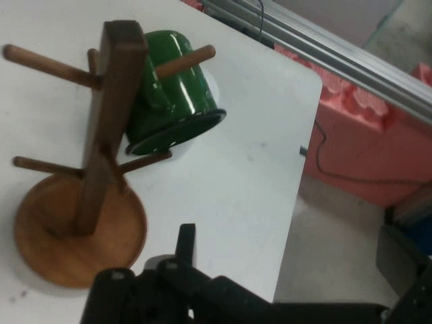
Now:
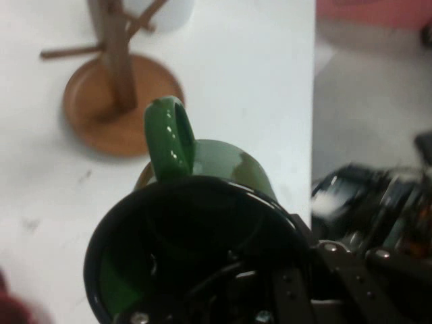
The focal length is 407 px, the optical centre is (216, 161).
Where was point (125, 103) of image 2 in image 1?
[83, 227]
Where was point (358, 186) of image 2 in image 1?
out of view
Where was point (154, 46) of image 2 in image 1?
[134, 173]
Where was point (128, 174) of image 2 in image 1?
[59, 307]
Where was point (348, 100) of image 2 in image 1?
[308, 258]
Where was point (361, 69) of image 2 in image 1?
[326, 230]
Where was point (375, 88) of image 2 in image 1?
[336, 253]
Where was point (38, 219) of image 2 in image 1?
out of view
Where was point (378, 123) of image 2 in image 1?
[333, 289]
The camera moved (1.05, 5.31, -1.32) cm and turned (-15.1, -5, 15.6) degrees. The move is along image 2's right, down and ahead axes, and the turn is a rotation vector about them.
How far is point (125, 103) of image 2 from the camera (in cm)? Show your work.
Same point in image 1: (83, 227)
Lens distortion: small
Without the rotation = (83, 227) rotated by (15.1, 5, -15.6) degrees = (130, 147)
Shift in y = 147 − 103 = 44 px
Pixels from centre = 147 − 161 = -14 px
Depth = (focal length × move down − pixels from centre × move ahead) / shift = (407 × 5.31 − (-14) × (-1.32)) / 44 = (2161.17 − 18.48) / 44 = 2142.69 / 44 = 48.7 cm
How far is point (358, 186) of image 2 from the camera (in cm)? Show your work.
Same point in image 1: out of view, so can't triangulate
Estimated depth ≈ 91.2 cm
